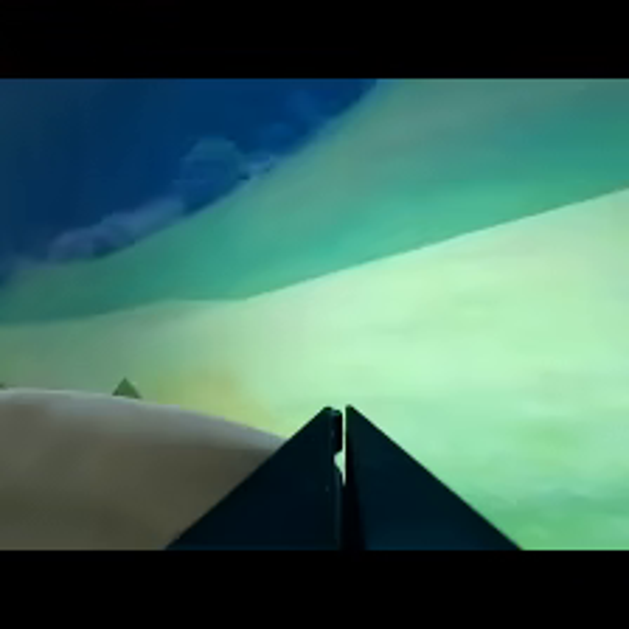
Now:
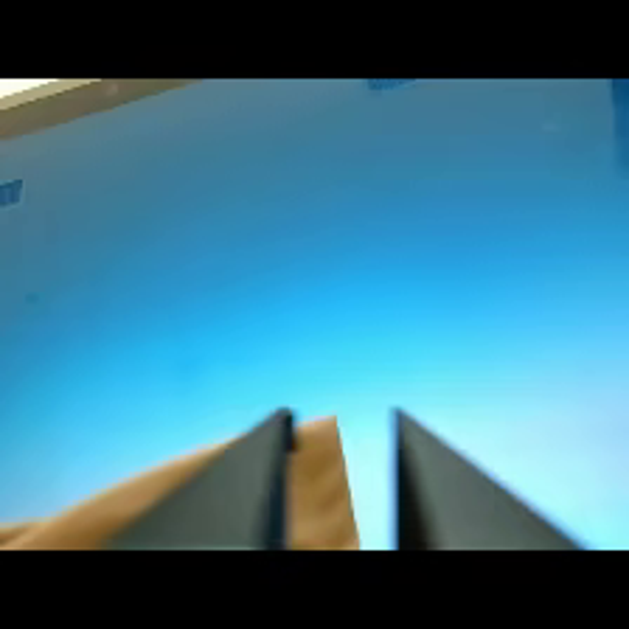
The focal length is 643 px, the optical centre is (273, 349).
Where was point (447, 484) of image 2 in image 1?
on the gripper
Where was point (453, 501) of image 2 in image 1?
on the gripper
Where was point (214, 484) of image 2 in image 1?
on the gripper
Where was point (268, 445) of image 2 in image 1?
on the gripper
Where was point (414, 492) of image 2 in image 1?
on the gripper
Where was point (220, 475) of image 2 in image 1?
on the gripper
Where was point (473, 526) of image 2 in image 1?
on the gripper
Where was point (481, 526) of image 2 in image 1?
on the gripper
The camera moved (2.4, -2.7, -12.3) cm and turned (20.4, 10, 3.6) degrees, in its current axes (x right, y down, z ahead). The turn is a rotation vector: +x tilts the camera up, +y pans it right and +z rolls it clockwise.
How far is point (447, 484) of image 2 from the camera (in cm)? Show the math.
In image 1: it moves with the camera, so can't triangulate
Depth by eye ≈ 11.9 cm
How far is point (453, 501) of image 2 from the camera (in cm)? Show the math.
In image 1: it moves with the camera, so can't triangulate
Depth by eye ≈ 11.3 cm
